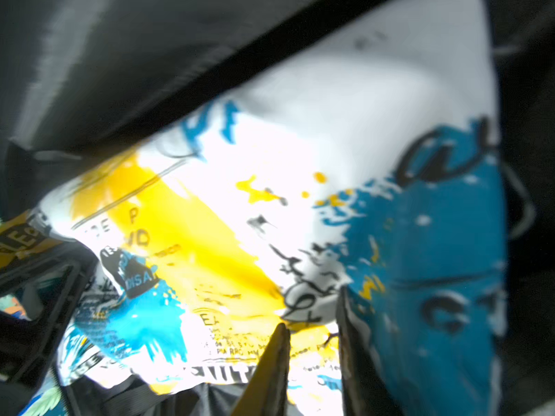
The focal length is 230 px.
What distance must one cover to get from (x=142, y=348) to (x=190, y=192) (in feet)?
0.363

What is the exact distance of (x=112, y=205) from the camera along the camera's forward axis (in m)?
0.111

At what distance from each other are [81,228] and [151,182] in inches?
2.46

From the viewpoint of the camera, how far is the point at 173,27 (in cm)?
9.7

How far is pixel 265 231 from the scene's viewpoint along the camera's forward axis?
0.266 ft

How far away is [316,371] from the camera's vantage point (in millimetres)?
106

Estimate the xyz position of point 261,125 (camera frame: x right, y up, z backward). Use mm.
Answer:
(-4, 21, -65)

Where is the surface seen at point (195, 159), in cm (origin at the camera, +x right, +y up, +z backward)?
(-2.5, 1.5, -7.9)

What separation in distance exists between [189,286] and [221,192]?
0.051 m

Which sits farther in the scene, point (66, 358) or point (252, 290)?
point (66, 358)

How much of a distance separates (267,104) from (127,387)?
10.78 inches

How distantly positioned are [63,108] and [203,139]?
115mm

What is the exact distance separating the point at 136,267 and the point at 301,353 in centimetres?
8.5

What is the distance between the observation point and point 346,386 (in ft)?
0.218

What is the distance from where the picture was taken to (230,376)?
12.6 centimetres

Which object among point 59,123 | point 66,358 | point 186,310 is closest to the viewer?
point 186,310

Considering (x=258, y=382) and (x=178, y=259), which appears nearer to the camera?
(x=258, y=382)

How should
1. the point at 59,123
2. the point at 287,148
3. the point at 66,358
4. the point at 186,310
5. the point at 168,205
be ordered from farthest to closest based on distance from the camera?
the point at 66,358 → the point at 59,123 → the point at 186,310 → the point at 168,205 → the point at 287,148

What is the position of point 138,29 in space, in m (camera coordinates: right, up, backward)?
(-0.054, 0.066, -0.099)

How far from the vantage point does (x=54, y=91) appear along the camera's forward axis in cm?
13.2

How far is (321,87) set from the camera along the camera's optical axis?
0.060 metres

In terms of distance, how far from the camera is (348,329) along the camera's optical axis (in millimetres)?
76

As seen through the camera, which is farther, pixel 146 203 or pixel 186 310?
pixel 186 310
